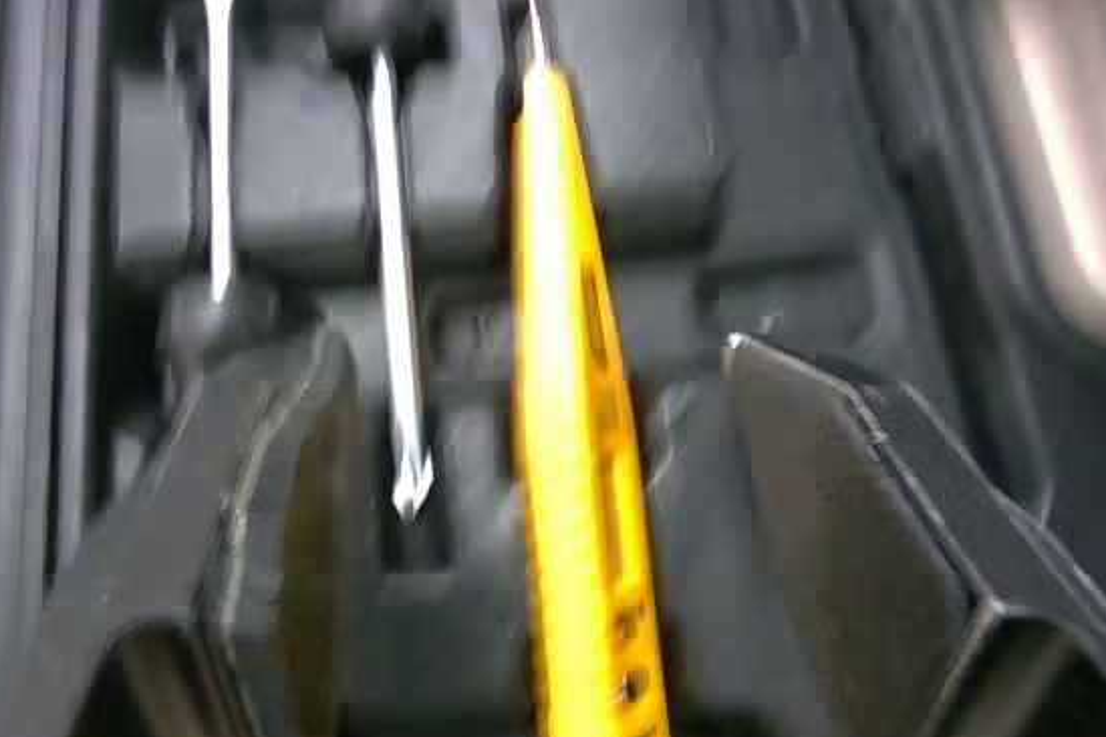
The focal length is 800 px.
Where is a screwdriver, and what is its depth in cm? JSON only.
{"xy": [603, 709], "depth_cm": 9.8}
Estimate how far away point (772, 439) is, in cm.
9.4
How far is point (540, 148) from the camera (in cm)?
11.8
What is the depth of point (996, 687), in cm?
6.0
